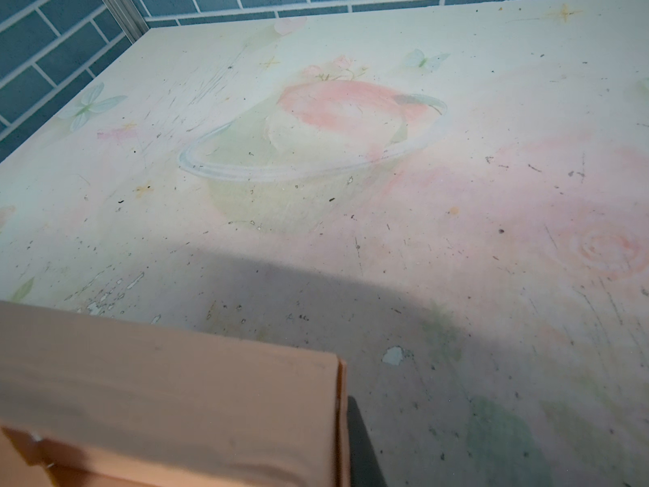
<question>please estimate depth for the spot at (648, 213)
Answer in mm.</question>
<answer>169mm</answer>
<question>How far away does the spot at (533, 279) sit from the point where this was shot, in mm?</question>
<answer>164mm</answer>
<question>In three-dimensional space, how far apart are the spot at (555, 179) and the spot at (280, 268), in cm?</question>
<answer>21cm</answer>
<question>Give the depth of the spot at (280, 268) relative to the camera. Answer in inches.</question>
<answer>8in</answer>
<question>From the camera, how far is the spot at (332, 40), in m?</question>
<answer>0.37m</answer>
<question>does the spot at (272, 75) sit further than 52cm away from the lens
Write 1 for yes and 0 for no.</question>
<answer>0</answer>
